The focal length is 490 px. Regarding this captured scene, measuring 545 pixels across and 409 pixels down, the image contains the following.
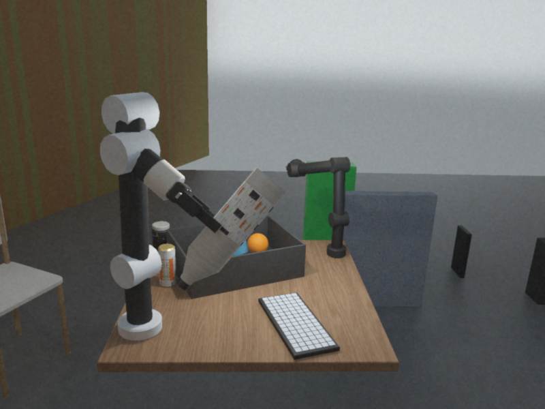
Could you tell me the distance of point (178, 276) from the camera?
165.2 cm

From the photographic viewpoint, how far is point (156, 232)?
5.875 feet

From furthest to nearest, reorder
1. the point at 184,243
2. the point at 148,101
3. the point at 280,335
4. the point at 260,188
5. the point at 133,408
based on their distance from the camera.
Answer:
the point at 133,408
the point at 184,243
the point at 280,335
the point at 148,101
the point at 260,188

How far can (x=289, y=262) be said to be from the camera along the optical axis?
5.380ft

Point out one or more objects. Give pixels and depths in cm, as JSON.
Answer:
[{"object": "keyboard", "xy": [298, 326], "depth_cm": 136.8}, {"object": "bottle", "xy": [231, 228], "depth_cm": 105.5}, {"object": "can", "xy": [167, 265], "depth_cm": 155.9}, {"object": "jar", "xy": [159, 234], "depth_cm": 179.1}]

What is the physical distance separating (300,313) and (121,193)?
61.7 centimetres

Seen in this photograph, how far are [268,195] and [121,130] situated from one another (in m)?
0.363

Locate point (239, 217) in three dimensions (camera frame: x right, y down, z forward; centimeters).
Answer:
(-7.1, 2.7, 105.5)

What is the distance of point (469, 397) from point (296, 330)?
1559mm

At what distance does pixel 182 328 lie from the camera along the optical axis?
1372 millimetres

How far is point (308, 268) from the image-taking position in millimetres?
1743

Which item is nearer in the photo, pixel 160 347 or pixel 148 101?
pixel 148 101

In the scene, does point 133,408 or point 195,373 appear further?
point 195,373

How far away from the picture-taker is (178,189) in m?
1.065

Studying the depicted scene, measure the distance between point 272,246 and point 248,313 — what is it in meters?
0.463

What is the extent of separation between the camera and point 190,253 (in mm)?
1067

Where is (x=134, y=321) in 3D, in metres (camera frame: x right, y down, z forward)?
(-0.370, 0.314, 1.314)

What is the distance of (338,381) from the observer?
253.2 centimetres
